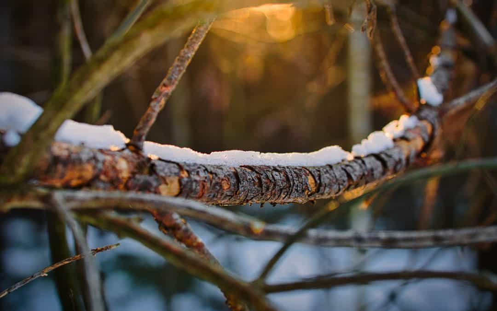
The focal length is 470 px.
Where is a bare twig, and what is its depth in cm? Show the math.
Location: (169, 83)
Edge pixels: (132, 145), (211, 20)
Span in pixels = √((211 − 132)² + (145 − 20)²) = 148 px
Real span ≈ 12.5 cm
Distance = focal length × real span / span in pixels = 470 × 12.5 / 148 = 39.7 cm
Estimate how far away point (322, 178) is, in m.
0.48
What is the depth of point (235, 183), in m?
0.42
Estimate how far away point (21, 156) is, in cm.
29.6
